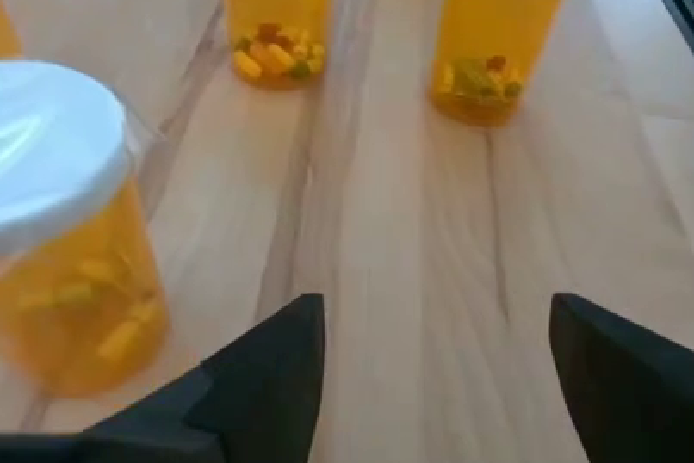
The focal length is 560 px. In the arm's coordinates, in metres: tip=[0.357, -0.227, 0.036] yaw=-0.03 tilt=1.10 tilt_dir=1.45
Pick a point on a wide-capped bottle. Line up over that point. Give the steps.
Wide-capped bottle: pixel (7, 219)
Spot straight below the gripper: (404, 407)
Error right in the image ≈ -0.072 m
Error up in the image ≈ -0.003 m
Image right, in the arm's axes = (cos(yaw), sin(yaw)) = (cos(-0.03), sin(-0.03)) = (1.000, -0.030)
Image up, in the arm's axes = (-sin(yaw), cos(yaw)) = (0.030, 1.000)
Move = error right × image right + error up × image up = -0.072 × (1.000, -0.030) + (-0.003) × (0.030, 1.000) = (-0.072, -0.001) m
Goal = tip + move = (0.357, -0.227) + (-0.072, -0.001) = (0.285, -0.228) m
Distance to move = √((-0.072)² + (-0.001)²) = 0.072 m
Lined up before moving (within 0.02 m)? 0.072 ≥ 0.02, so no
